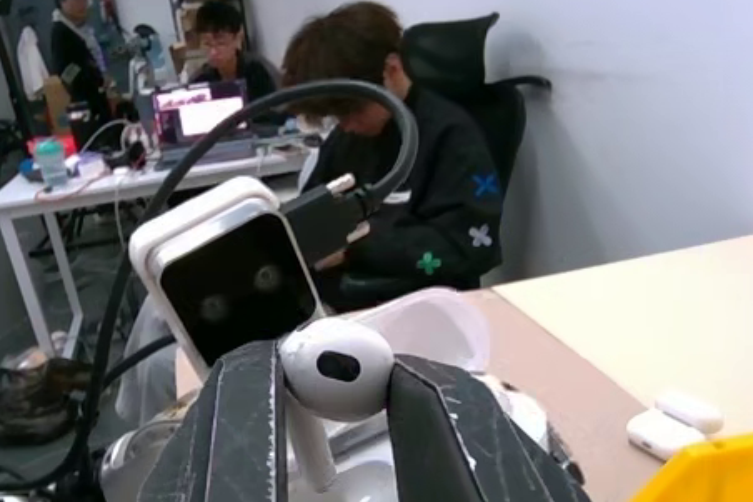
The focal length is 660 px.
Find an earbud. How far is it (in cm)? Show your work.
Pixel: (335, 361)
Opposite edges: (324, 418), (344, 321)
Size in the image = sqrt((344 - 324)**2 + (418 - 321)**2) = 99 px
Actual size ~ 1.5 cm
Distance = focal length * actual size / size in the image = 660 * 1.5 / 99 = 10.0 cm
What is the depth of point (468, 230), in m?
1.078
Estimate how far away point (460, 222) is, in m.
1.076
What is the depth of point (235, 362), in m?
0.087
